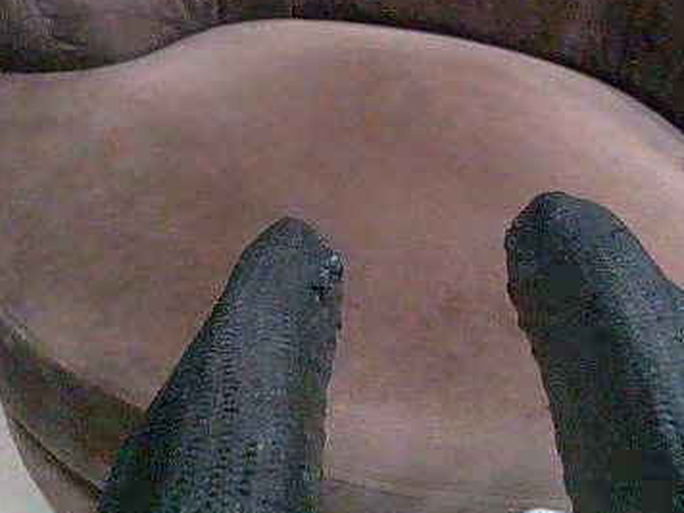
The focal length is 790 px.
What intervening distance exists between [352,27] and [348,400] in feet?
1.506

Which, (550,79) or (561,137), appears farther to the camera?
(550,79)

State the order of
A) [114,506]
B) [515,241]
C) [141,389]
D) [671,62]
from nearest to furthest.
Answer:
1. [114,506]
2. [515,241]
3. [141,389]
4. [671,62]

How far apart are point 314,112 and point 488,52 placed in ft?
0.830

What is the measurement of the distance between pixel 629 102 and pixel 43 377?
0.575 metres

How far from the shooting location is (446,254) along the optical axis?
0.510m

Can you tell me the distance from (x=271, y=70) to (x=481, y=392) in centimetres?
35.4

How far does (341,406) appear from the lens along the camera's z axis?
45.5cm

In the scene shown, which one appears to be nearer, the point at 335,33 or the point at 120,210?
the point at 120,210

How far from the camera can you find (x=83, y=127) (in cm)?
58.5

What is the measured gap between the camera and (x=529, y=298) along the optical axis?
0.096 m

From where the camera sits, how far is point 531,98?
2.282 feet

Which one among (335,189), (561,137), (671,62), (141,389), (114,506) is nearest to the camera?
(114,506)

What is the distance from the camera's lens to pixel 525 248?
0.099 metres

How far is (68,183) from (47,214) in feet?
0.090

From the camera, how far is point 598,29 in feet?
2.540

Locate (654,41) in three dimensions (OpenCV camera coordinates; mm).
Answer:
(303, -208, 737)

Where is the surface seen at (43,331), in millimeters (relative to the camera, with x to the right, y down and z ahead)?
(-181, 45, 486)

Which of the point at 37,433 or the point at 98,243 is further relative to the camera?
the point at 37,433

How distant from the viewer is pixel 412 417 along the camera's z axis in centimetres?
45.3

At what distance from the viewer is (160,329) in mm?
472

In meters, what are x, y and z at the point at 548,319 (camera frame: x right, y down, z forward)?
(0.023, 0.007, 0.087)

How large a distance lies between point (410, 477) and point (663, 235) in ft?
0.861
